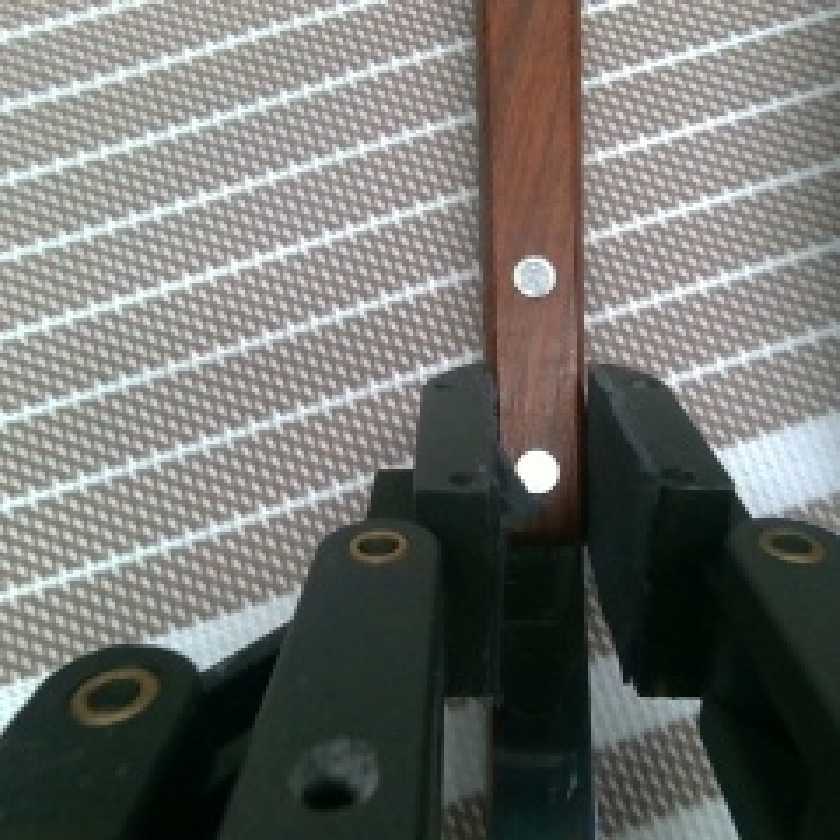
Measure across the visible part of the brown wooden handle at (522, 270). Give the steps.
Physical size ≈ 1.2 cm
Opposite edges: (486, 271), (580, 270)
Size in the image = sqrt((580 - 486)^2 + (271 - 270)^2) = 94 px
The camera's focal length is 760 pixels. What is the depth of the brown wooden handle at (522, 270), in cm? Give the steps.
Depth = focal length * physical size / size in the image = 760 * 1.2 / 94 = 9.7 cm
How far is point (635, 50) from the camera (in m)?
0.12
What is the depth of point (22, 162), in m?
0.12
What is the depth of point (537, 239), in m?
0.10
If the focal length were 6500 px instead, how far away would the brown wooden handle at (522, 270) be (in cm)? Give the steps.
Depth = focal length * physical size / size in the image = 6500 * 1.2 / 94 = 83.0 cm
